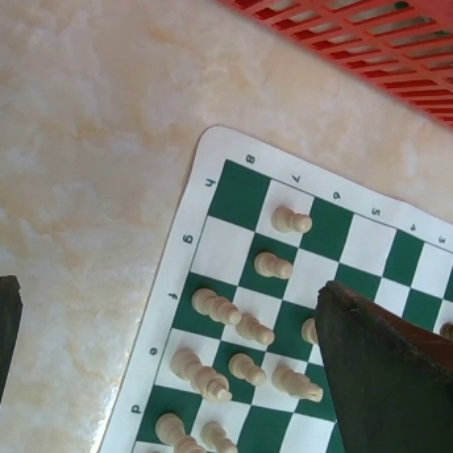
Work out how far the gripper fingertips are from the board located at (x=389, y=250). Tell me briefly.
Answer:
The board sits 28.6 centimetres from the gripper's fingertips.
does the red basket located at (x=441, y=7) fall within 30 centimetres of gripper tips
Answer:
Yes
